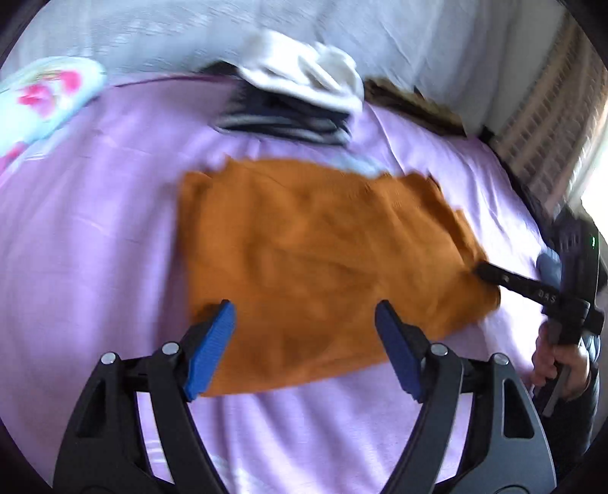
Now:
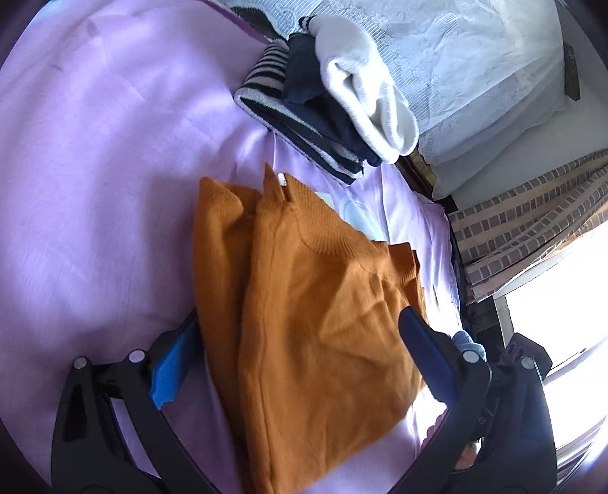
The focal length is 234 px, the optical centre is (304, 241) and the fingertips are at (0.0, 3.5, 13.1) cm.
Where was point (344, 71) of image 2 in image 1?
[258, 69]
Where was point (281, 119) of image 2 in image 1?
[256, 125]
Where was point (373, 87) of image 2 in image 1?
[292, 65]
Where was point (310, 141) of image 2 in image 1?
[288, 128]
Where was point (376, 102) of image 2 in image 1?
[303, 73]
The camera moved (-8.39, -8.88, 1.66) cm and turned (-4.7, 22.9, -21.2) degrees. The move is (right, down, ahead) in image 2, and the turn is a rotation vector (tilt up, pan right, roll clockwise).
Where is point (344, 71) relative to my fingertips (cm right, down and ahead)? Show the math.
Match in image 1: (258, 69)
Lens distortion: large, but it has little effect on this depth
With the camera's turn undone = (258, 69) rotated by (4.7, -22.9, 21.2) degrees = (230, -11)
Parallax in x = 230 - 344 = -114 px
Pixels from centre = 230 - 304 = -74 px
Depth = (focal length × move right - pixels from centre × move ahead) / parallax = (234 × (-8.39) - (-74) × 1.66) / (-114) = (-1963.26 - (-122.84)) / (-114) = -1840.42 / (-114) = 16.1 cm
Right of the camera ≈ 3.5 cm
Down from the camera ≈ -14.7 cm
Offset = (right, down, depth) - fingertips = (3.5, -14.7, 16.1) - (0.0, 3.5, 13.1) = (3.5, -18.2, 3.0) cm
Between the fingers? no
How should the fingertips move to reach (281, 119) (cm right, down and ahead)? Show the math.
Match in image 1: (256, 125)
Lens distortion: large, but it has little effect on this depth
With the camera's turn undone = (256, 125) rotated by (4.7, -22.9, 21.2) degrees = (204, 50)
Parallax in x = 204 - 281 = -77 px
Pixels from centre = 204 - 304 = -100 px
Depth = (focal length × move right - pixels from centre × move ahead) / parallax = (234 × (-8.39) - (-100) × 1.66) / (-77) = (-1963.26 - (-166)) / (-77) = -1797.26 / (-77) = 23.3 cm
Right of the camera ≈ -2.5 cm
Down from the camera ≈ -13.6 cm
Offset = (right, down, depth) - fingertips = (-2.5, -13.6, 23.3) - (0.0, 3.5, 13.1) = (-2.5, -17.1, 10.2) cm
Between the fingers? no
